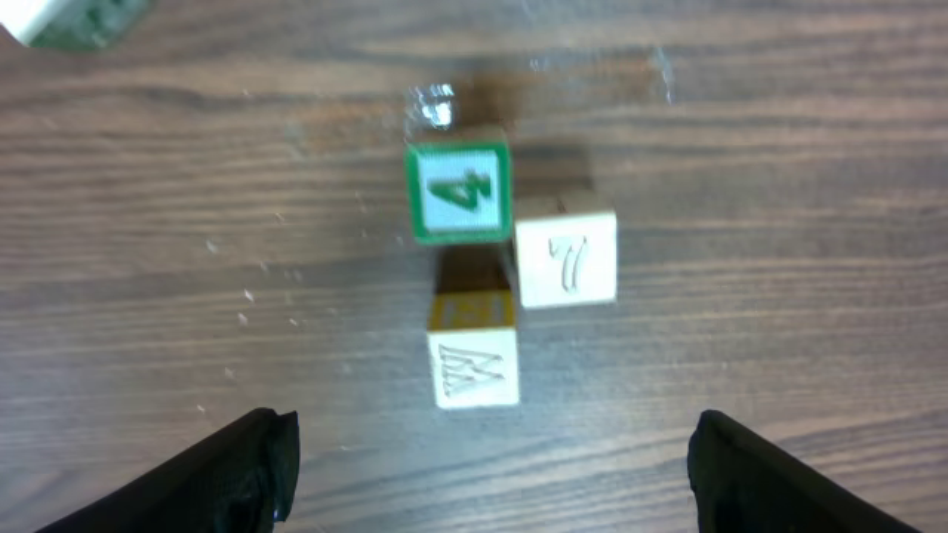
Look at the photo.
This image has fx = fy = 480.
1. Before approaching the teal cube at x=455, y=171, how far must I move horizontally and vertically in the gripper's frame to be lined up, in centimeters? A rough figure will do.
left 1, up 4
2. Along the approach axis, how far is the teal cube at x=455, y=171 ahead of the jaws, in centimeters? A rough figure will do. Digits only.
7
